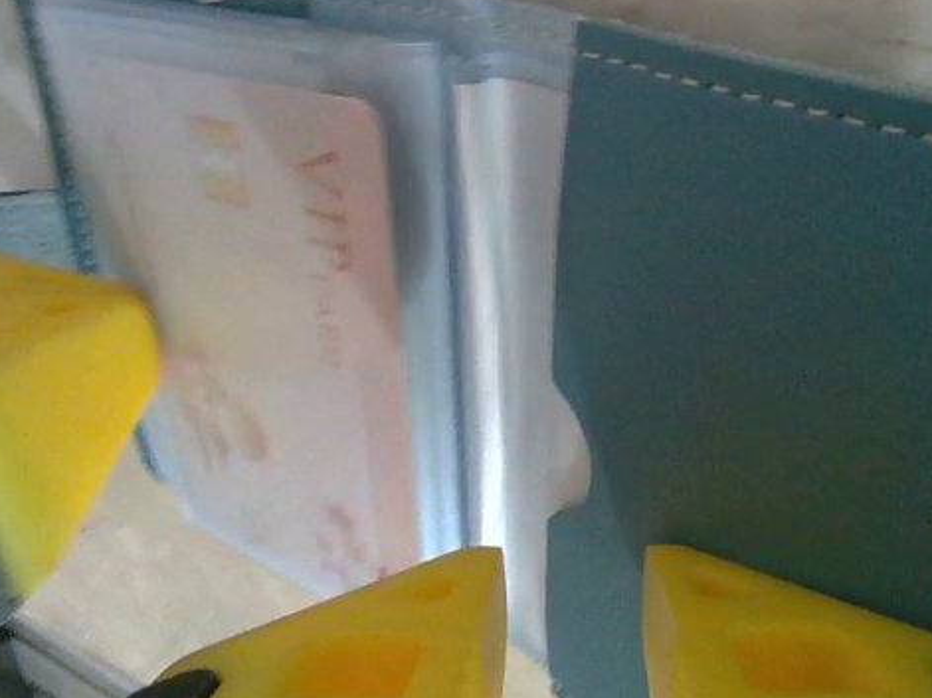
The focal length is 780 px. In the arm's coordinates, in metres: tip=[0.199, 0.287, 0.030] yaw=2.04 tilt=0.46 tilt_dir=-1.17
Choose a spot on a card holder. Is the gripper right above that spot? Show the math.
Card holder: pixel (879, 358)
Where the gripper would land: (598, 547)
Gap right in the picture: about 0.028 m
Gap up in the picture: about 0.036 m
Picture right, in the arm's axes = (cos(yaw), sin(yaw)) = (cos(2.04), sin(2.04)) = (-0.452, 0.892)
Picture up, in the arm's axes = (-sin(yaw), cos(yaw)) = (-0.892, -0.452)
Move = gap right * picture right + gap up * picture up = 0.028 * (-0.452, 0.892) + 0.036 * (-0.892, -0.452) = (-0.045, 0.009) m
Goal = tip + move = (0.199, 0.287) + (-0.045, 0.009) = (0.154, 0.296) m
Distance to move = sqrt((-0.045)^2 + 0.009^2) = 0.046 m
Lined up (within 0.02 m)? 0.046 >= 0.02, so no
